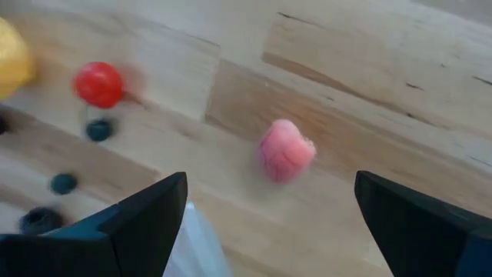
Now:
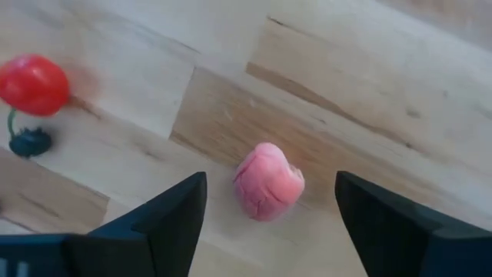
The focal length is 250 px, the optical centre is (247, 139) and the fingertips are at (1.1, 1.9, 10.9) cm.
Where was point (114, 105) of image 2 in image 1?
[158, 96]
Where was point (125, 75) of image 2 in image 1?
[164, 71]
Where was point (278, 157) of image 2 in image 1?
[291, 130]
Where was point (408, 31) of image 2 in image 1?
[403, 13]
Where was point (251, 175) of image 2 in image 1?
[270, 146]
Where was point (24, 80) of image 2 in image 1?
[93, 82]
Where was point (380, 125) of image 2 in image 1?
[382, 99]
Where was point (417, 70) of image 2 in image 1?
[413, 47]
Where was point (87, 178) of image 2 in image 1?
[141, 156]
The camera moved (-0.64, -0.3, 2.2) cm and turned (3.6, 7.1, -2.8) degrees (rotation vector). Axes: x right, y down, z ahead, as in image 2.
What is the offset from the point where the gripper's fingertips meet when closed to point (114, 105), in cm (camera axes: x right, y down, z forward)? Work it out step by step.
Match in image 1: (158, 96)
Lens distortion: small
With the camera's turn undone = (158, 96) rotated by (-3.6, -7.1, 2.8) degrees = (124, 105)
Disparity in x = 124 − 114 = 10 px
Pixels from centre = 124 − 247 = -123 px
Depth = (focal length × move right − pixels from centre × move ahead) ÷ disparity = (250 × (-0.64) − (-123) × 2.2) ÷ 10 = (-160 − (-270.6)) ÷ 10 = 110.6 ÷ 10 = 11.1 cm
Right of the camera = (x − centre x) × depth ÷ focal length = (114 − 247) × 11.1 ÷ 250 = -5.9 cm
Down from the camera = (y − centre y) × depth ÷ focal length = (105 − 139) × 11.1 ÷ 250 = -1.5 cm
From the fingertips = (right, down, depth) − fingertips = (-5.9, -1.5, 11.1) − (1.1, 1.9, 10.9) = (-7.0, -3.4, 0.2) cm
Between the fingers? no
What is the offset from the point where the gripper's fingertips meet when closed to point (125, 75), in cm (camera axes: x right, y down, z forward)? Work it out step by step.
Match in image 1: (164, 71)
Lens distortion: small
With the camera's turn undone = (164, 71) rotated by (-3.6, -7.1, 2.8) degrees = (133, 80)
Disparity in x = 133 − 125 = 8 px, too small to triangulate
Estimated depth ≈ 11.3 cm
Right of the camera = (x − centre x) × depth ÷ focal length = (125 − 247) × 11.3 ÷ 250 = -5.5 cm
Down from the camera = (y − centre y) × depth ÷ focal length = (75 − 139) × 11.3 ÷ 250 = -2.9 cm
From the fingertips = (right, down, depth) − fingertips = (-5.5, -2.9, 11.3) − (1.1, 1.9, 10.9) = (-6.6, -4.8, 0.4) cm
Between the fingers? no
